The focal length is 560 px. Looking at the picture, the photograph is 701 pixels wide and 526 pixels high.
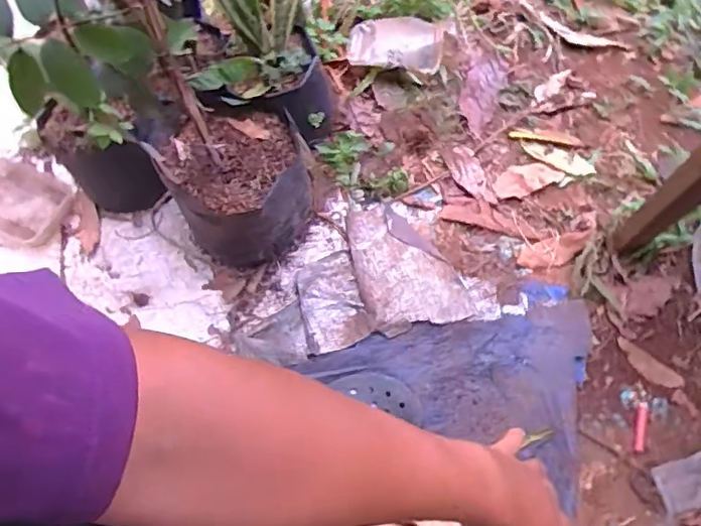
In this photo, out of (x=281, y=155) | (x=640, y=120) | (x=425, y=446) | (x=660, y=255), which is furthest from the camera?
(x=640, y=120)

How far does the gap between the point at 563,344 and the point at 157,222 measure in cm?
64.4

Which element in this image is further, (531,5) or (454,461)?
(531,5)

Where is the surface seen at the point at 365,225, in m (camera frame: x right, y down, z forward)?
(0.022, -0.057, 0.854)

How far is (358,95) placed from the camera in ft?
3.14

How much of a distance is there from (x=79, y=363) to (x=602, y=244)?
0.80 metres

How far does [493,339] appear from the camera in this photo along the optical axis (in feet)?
2.66

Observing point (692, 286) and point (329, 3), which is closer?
point (692, 286)

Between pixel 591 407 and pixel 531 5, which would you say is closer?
pixel 591 407

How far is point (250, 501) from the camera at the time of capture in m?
0.27

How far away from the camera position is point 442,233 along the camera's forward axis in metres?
0.89

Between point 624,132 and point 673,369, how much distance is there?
38.9 cm

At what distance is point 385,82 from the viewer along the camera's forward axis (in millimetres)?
960

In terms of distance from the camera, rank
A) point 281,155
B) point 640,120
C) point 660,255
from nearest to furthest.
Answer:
point 281,155 < point 660,255 < point 640,120

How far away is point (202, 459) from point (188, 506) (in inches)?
0.92

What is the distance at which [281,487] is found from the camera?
0.902 ft

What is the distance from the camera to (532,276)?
85.5 centimetres

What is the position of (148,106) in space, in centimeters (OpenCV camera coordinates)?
(-20.3, -15.8, 56.9)

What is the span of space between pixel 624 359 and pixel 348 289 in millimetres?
406

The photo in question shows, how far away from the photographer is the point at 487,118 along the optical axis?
0.94 m

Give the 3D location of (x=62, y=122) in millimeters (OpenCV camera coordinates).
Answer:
(-419, -205, 822)

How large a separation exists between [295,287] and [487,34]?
0.56m

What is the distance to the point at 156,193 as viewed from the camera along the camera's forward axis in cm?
92.2
